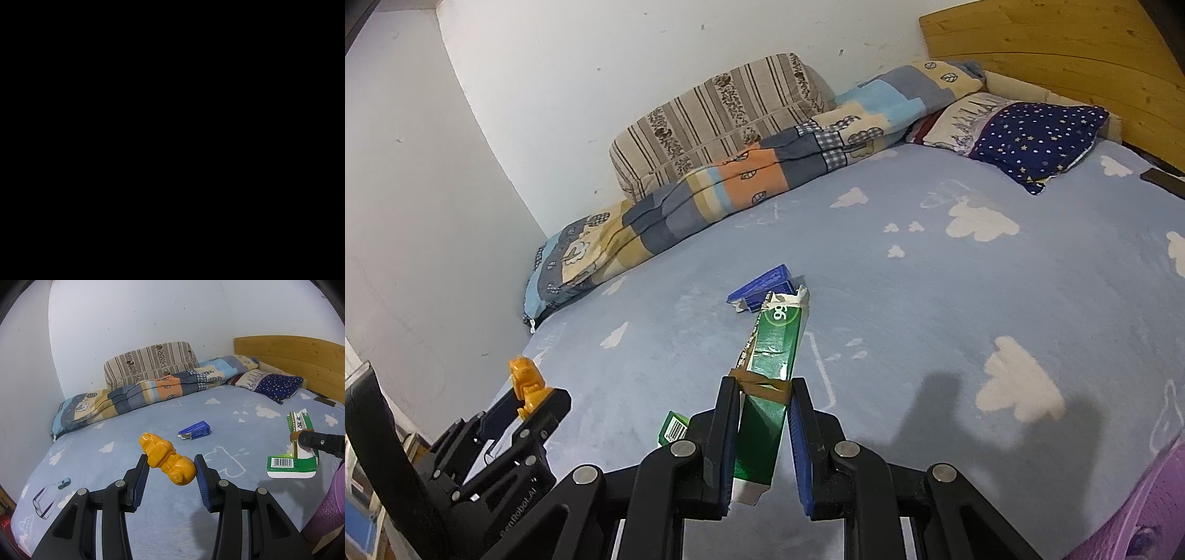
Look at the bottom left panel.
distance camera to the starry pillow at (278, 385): 57.3 cm
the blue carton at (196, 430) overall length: 11.7 cm
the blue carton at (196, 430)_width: 4.8 cm
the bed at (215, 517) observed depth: 20.2 cm
